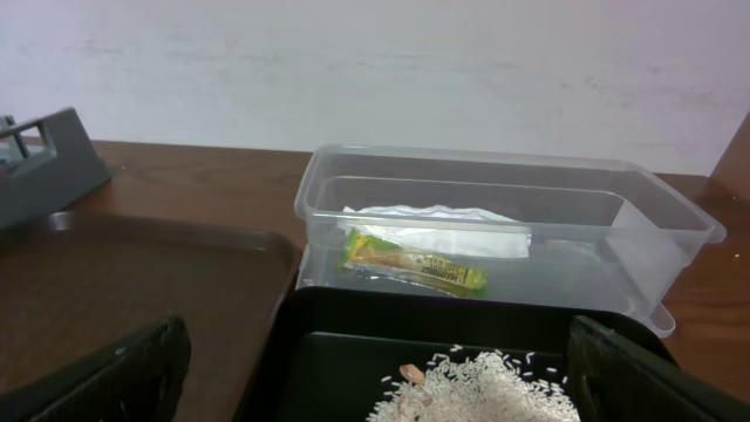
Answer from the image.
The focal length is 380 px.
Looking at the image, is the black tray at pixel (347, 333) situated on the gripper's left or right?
left

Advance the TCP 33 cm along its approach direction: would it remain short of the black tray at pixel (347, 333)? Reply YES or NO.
NO

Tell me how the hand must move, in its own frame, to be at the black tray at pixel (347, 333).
left by 2.0 cm, down by 14.6 cm, forward by 16.4 cm

